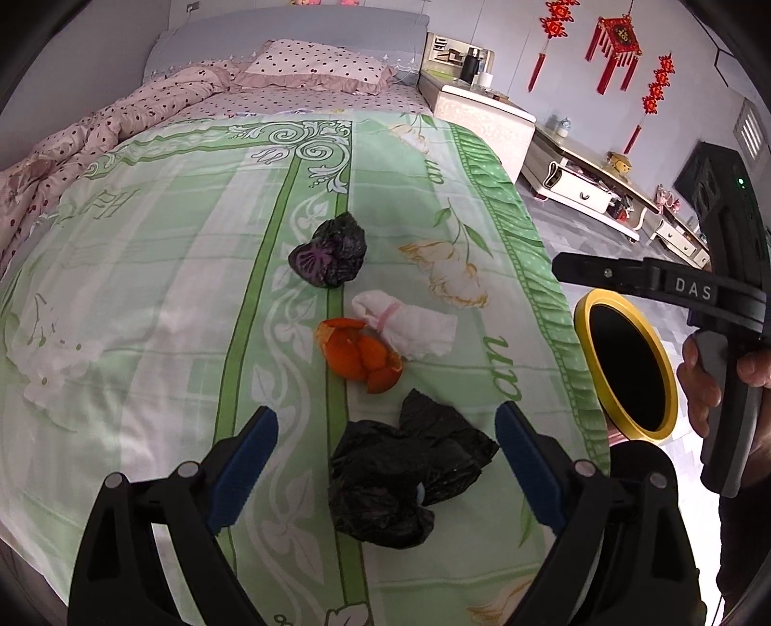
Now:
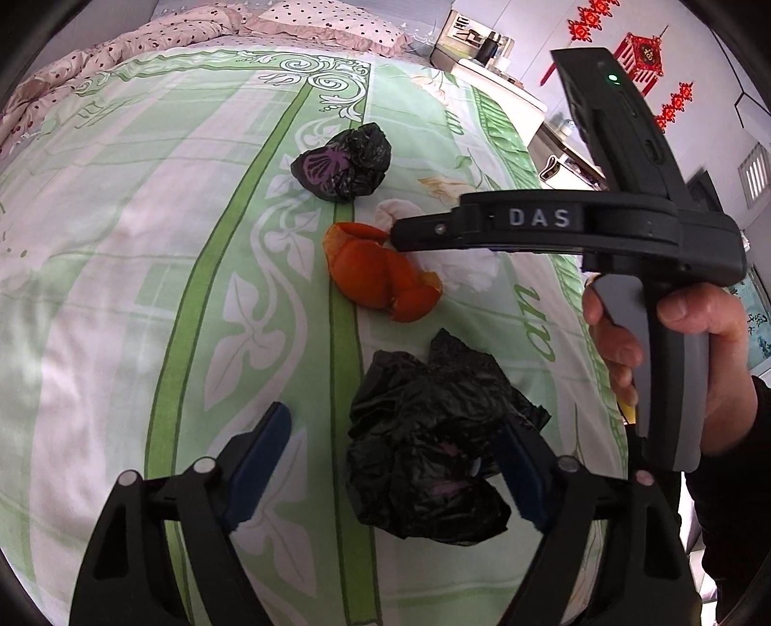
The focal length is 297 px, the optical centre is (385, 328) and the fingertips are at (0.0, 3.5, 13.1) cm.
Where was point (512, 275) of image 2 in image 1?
[482, 329]
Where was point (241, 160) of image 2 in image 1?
[247, 255]
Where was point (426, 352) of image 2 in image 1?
[399, 409]
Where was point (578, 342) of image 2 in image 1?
[550, 376]
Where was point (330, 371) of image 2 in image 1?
[327, 432]
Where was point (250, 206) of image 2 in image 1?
[260, 302]
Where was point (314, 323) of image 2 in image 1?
[315, 398]
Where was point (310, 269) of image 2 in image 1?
[310, 354]
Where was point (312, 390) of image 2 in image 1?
[315, 446]
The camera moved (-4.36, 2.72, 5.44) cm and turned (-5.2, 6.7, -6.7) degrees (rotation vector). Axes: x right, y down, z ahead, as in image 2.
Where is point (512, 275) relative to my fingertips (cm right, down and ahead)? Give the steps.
In image 1: (482, 329)
Lens distortion: too large to triangulate
Depth ≈ 22.4 cm
Right of the camera ≈ 10.4 cm
Down from the camera ≈ -4.3 cm
Offset = (right, down, depth) - fingertips = (10.4, -4.3, 22.4) - (0.0, 3.5, 13.1) = (10.4, -7.8, 9.3) cm
If I closed now, would that point be between the fingertips? no
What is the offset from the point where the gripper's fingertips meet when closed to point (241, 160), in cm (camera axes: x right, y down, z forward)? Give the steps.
In image 1: (247, 255)
Lens distortion: too large to triangulate
Depth ≈ 21.8 cm
Right of the camera ≈ -13.3 cm
Down from the camera ≈ -15.5 cm
Offset = (right, down, depth) - fingertips = (-13.3, -15.5, 21.8) - (0.0, 3.5, 13.1) = (-13.3, -19.0, 8.7) cm
If I closed now, would that point be between the fingertips? no
